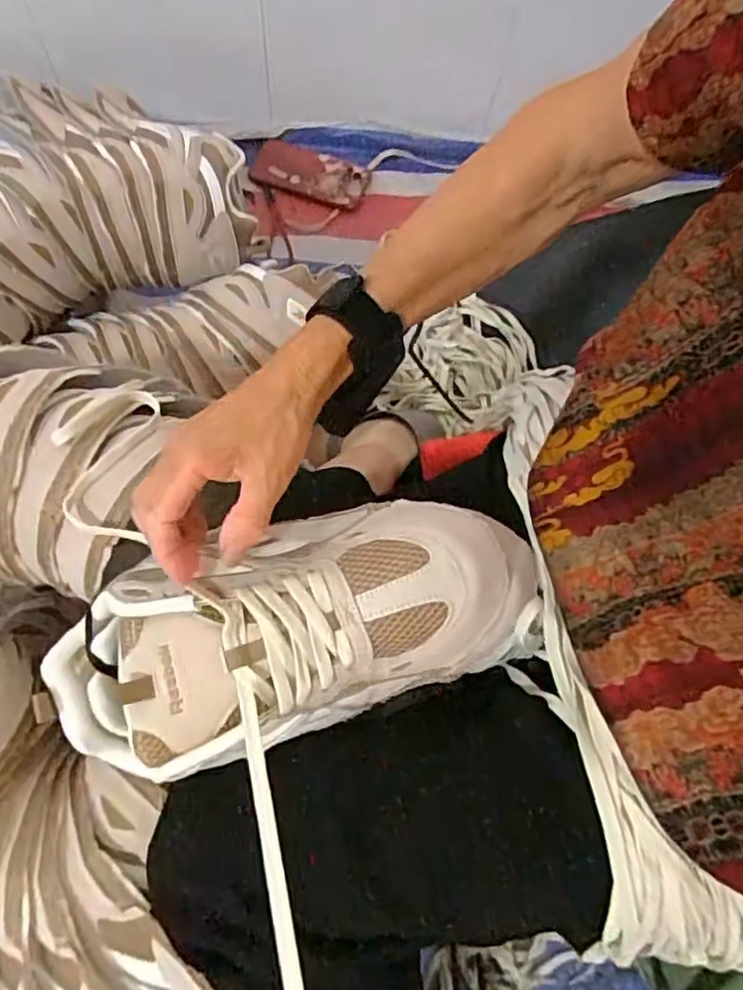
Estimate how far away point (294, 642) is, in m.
0.339
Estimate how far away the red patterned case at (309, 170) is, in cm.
93.1
